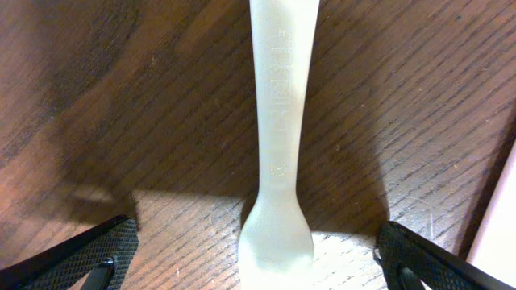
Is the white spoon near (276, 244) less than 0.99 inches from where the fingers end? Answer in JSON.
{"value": true}
